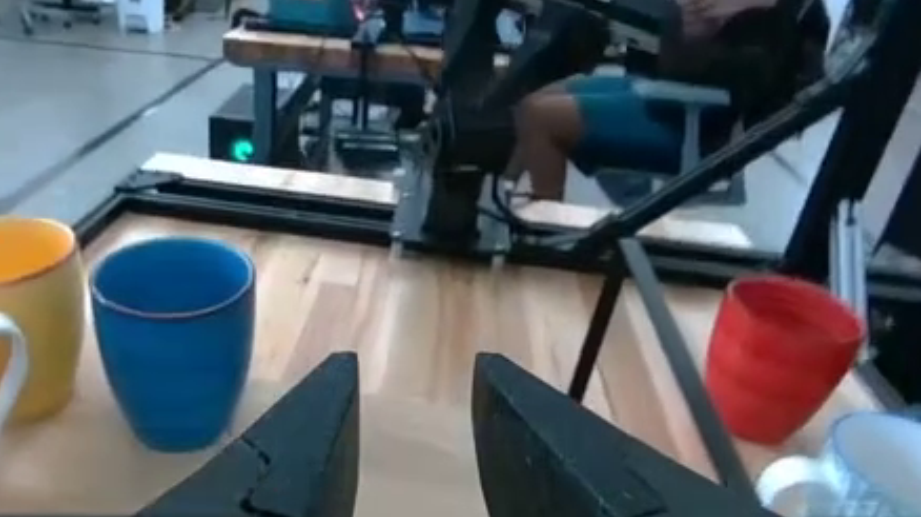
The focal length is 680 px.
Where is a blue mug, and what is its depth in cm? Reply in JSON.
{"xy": [173, 282], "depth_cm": 40.7}
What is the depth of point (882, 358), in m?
0.726
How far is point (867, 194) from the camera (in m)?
0.654
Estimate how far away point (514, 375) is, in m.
0.095
